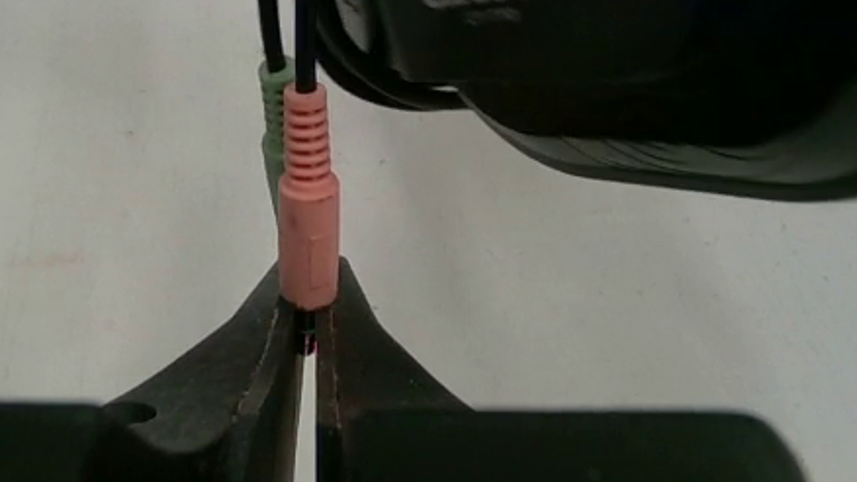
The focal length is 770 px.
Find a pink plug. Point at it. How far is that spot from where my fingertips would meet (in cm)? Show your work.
Where the fingertips would meet: pixel (310, 273), depth ~ 14.9 cm
Pink plug: pixel (310, 185), depth ~ 11.0 cm
Ahead = object depth - fingertip depth = 11.0 - 14.9 = -3.9 cm
Right of the fingertips ~ 0.2 cm
Down from the fingertips ~ -1.7 cm
Total distance = sqrt(ahead**2 + right**2 + down**2) = sqrt((-3.9)**2 + 0.2**2 + (-1.7)**2) = 4.3 cm
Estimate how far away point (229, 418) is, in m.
0.073
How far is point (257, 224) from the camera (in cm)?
36.8
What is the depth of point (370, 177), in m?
0.403
